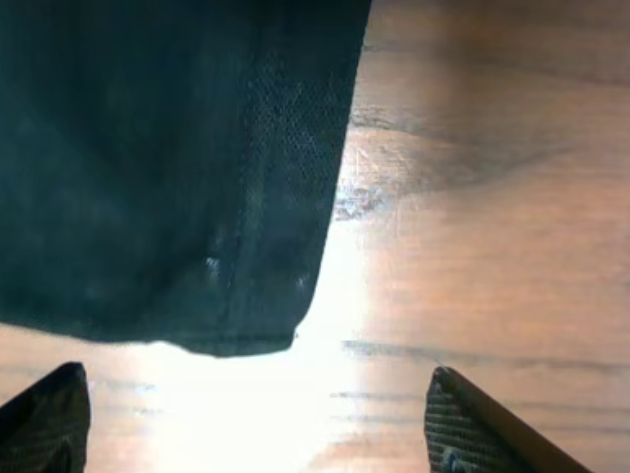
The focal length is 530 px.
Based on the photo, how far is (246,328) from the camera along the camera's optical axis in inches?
5.35

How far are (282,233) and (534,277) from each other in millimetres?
62

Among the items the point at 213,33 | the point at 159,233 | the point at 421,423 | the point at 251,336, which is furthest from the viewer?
the point at 421,423

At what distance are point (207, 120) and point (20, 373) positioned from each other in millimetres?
97

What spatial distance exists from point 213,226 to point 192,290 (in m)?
0.02

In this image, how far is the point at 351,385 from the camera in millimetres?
153

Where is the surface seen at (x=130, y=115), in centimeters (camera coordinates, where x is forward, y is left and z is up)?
(10.1, 3.7, 2.4)

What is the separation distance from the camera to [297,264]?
12.5 centimetres

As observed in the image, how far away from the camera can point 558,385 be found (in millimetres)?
158

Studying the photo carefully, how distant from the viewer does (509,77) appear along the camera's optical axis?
103 mm

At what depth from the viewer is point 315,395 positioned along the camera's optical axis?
0.508 ft

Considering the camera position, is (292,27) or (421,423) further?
(421,423)

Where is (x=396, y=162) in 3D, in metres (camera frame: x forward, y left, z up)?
(0.112, -0.017, 0.015)

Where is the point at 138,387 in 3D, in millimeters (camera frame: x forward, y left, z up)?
(150, 51, -43)

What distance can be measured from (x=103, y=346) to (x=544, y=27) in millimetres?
125

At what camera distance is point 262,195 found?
0.11 metres

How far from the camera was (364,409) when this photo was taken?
0.525 feet

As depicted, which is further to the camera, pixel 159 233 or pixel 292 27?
pixel 159 233

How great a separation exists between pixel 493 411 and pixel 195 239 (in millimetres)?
69

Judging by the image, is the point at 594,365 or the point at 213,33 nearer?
the point at 213,33

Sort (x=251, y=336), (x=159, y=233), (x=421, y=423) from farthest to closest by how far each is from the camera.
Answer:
(x=421, y=423) → (x=251, y=336) → (x=159, y=233)

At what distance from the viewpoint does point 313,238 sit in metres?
0.12

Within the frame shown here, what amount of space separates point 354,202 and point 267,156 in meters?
0.02
